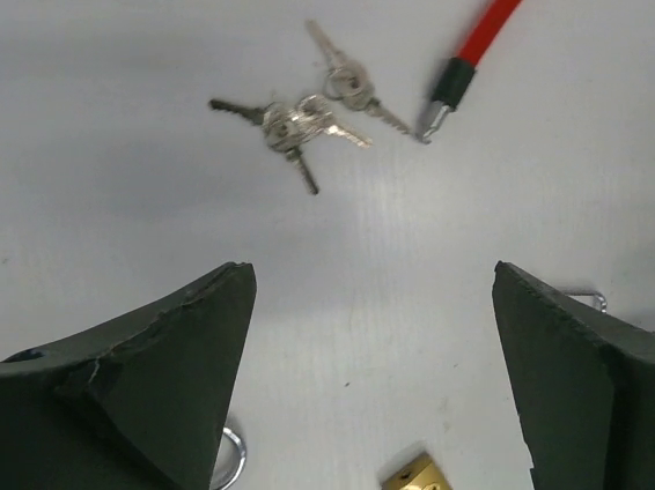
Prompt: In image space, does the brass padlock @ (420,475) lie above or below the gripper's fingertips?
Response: Below.

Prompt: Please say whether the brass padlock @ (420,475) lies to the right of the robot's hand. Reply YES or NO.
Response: YES.

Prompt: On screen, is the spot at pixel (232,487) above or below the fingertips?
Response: Below.

